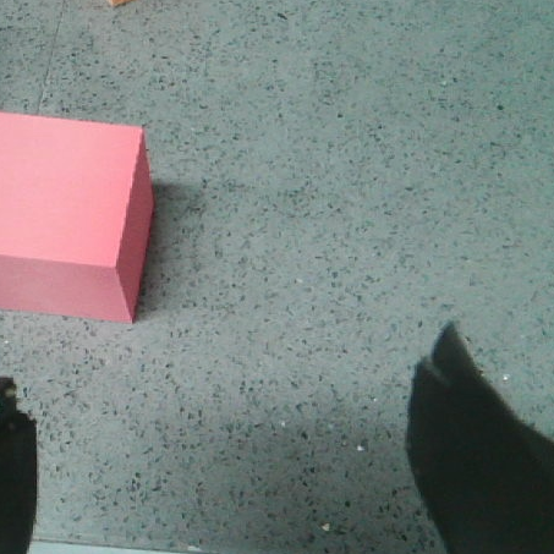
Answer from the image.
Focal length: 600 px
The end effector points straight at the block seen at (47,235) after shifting 5.9 cm left and 0.3 cm up.
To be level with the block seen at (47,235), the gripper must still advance 10.1 cm.
